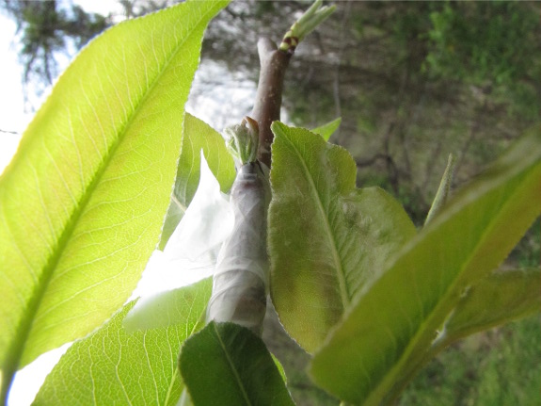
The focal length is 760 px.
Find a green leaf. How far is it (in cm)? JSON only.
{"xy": [325, 234], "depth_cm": 19.1}
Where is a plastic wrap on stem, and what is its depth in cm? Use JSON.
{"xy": [243, 257], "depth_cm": 18.8}
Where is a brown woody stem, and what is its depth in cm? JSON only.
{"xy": [269, 93], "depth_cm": 23.9}
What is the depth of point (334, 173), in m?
0.197
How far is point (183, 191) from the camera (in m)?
0.240
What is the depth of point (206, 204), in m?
0.207
